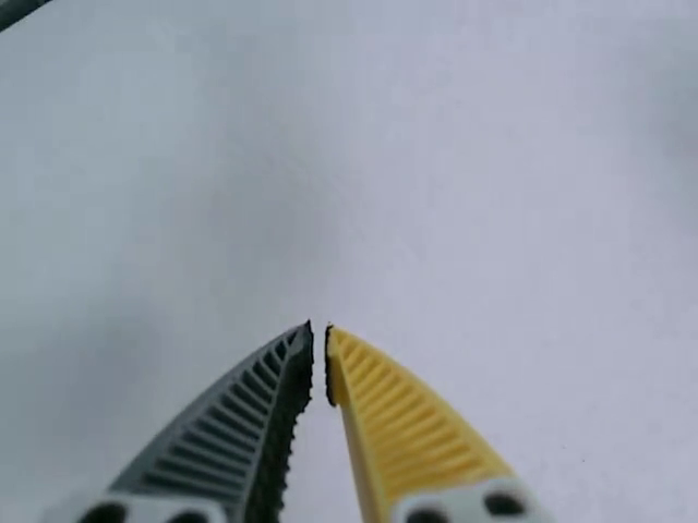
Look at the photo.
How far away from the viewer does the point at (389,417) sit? Roughly 4.0 in
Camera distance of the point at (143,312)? Roughly 9.0 in
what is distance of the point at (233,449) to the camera Roughly 3.5 in
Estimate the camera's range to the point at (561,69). Roughly 10.2 in
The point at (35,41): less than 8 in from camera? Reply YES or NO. NO
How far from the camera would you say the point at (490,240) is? Roughly 9.2 in
